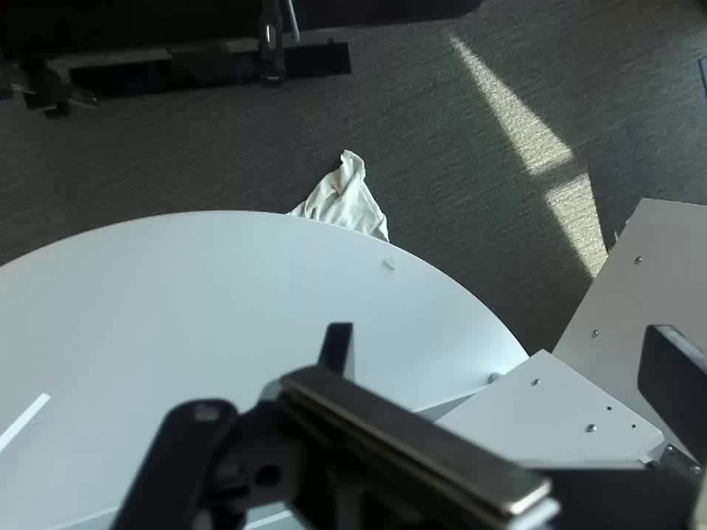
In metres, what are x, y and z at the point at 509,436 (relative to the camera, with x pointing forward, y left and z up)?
(0.471, -0.140, -0.154)

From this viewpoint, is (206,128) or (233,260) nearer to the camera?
(233,260)

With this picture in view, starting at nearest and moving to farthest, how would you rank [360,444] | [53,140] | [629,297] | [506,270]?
[360,444] < [629,297] < [53,140] < [506,270]

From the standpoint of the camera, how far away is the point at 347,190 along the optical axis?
145.1cm

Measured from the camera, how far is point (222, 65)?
3.573ft

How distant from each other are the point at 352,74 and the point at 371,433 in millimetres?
1427

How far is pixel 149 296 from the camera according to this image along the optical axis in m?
0.669

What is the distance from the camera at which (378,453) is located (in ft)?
0.280

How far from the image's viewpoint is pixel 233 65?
45.01 inches

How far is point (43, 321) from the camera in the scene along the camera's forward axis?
0.660 m

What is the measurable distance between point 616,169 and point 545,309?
0.483 m

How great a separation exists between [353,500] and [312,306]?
0.610 m

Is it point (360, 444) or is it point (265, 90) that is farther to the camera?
point (265, 90)

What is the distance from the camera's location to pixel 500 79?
4.859 feet

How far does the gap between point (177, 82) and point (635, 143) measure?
4.273 ft

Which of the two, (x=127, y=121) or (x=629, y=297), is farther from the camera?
(x=127, y=121)

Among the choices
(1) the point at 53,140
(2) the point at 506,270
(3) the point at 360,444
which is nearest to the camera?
(3) the point at 360,444

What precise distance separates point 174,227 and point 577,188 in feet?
4.268

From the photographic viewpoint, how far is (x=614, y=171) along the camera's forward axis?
1.598m

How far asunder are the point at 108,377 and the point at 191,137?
85.1 centimetres

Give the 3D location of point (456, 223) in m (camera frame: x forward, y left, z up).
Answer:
(1.551, -0.300, 0.121)

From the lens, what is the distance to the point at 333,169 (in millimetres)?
1462

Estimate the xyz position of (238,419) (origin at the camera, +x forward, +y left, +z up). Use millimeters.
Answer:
(104, 22, -29)
